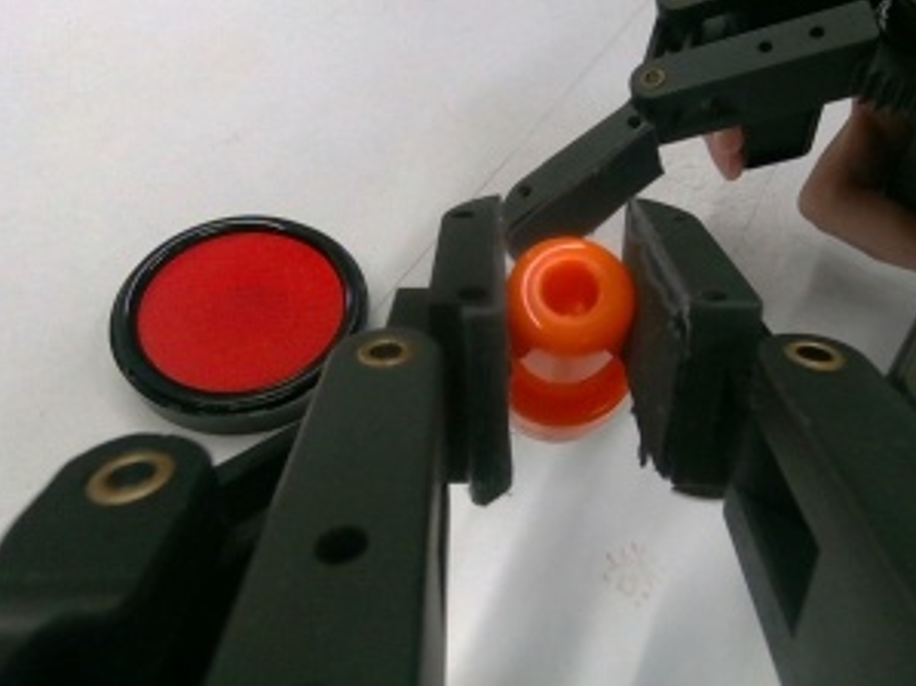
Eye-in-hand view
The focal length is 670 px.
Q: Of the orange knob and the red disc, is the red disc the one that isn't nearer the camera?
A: Yes.
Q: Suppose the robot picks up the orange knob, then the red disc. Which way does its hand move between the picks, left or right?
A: Left.
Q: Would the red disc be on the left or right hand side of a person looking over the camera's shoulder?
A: Left.
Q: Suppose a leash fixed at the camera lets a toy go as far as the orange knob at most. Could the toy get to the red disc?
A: No.
